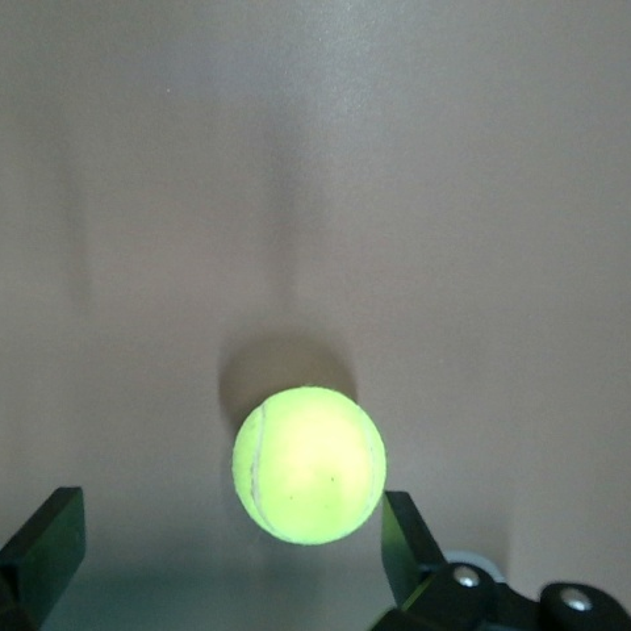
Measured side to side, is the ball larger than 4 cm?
yep

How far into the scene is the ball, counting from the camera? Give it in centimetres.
18.9 cm

